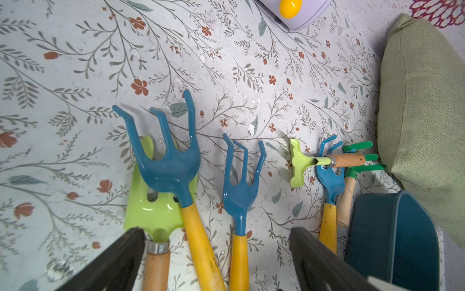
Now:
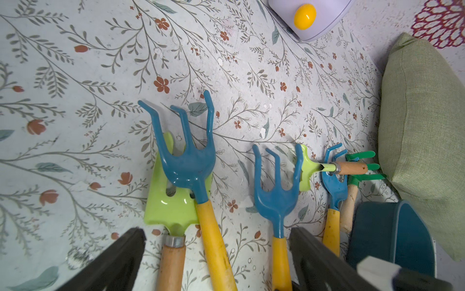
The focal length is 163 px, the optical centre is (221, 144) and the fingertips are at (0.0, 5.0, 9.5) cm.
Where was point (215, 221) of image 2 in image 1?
[201, 223]
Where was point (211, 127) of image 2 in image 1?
[194, 127]
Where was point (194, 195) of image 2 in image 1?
[178, 198]
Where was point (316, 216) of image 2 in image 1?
[312, 212]
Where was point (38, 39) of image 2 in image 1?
[4, 48]
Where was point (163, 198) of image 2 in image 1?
[144, 204]
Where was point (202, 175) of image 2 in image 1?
[185, 178]
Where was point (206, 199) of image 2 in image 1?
[190, 202]
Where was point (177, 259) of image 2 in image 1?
[160, 266]
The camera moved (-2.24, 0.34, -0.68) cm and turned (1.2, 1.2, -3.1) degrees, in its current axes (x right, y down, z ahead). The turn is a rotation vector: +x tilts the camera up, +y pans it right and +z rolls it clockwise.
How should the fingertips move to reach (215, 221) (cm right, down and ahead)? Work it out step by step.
In image 1: (201, 223)
Lens distortion: small
With the camera's turn undone = (201, 223) rotated by (-1.2, -1.2, 3.1) degrees = (193, 226)
Parallax in x = 193 - 215 = -22 px
Pixels from centre = 193 - 221 = -28 px
Depth = (focal length × move right - pixels from centre × move ahead) / parallax = (163 × (-2.24) - (-28) × (-0.68)) / (-22) = (-365.12 - 19.04) / (-22) = -384.16 / (-22) = 17.5 cm
Right of the camera ≈ -0.6 cm
Down from the camera ≈ 7.7 cm
Offset = (right, down, depth) - fingertips = (-0.6, 7.7, 17.5) - (0.0, 5.0, 9.5) = (-0.6, 2.7, 8.0) cm
Between the fingers? no
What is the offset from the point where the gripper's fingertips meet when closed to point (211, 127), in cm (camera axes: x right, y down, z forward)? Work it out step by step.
In image 1: (194, 127)
Lens distortion: small
With the camera's turn undone = (194, 127) rotated by (-1.2, -1.2, 3.1) degrees = (191, 129)
Parallax in x = 191 - 211 = -20 px
Pixels from centre = 191 - 221 = -30 px
Depth = (focal length × move right - pixels from centre × move ahead) / parallax = (163 × (-2.24) - (-30) × (-0.68)) / (-20) = (-365.12 - 20.4) / (-20) = -385.52 / (-20) = 19.3 cm
Right of the camera = (x - centre x) × depth / focal length = (211 - 221) × 19.3 / 163 = -1.2 cm
Down from the camera = (y - centre y) × depth / focal length = (127 - 144) × 19.3 / 163 = -2.0 cm
Offset = (right, down, depth) - fingertips = (-1.2, -2.0, 19.3) - (0.0, 5.0, 9.5) = (-1.2, -7.0, 9.8) cm
Between the fingers? no
